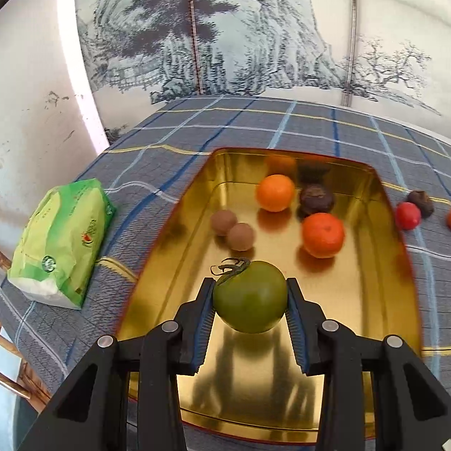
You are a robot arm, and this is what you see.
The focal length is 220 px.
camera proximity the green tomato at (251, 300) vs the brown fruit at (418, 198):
The green tomato
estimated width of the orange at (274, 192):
3.8 centimeters
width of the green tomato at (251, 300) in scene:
3.5 centimeters
